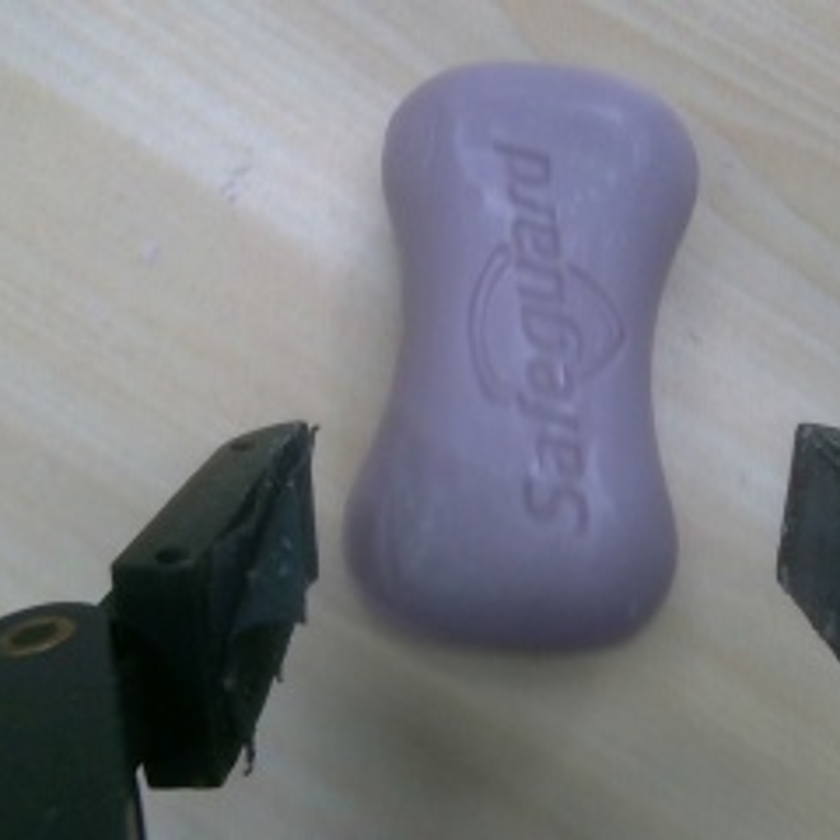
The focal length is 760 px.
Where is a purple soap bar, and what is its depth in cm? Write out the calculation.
Location: (509, 512)
Endpoints: (504, 646), (537, 69)
Span in the image = √((537 - 504)² + (646 - 69)²) = 578 px
Actual span ≈ 9.3 cm
Depth = focal length · actual span / span in the image = 760 · 9.3 / 578 = 12.2 cm
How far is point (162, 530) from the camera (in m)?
0.072
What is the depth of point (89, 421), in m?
0.139
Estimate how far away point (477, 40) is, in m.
0.151
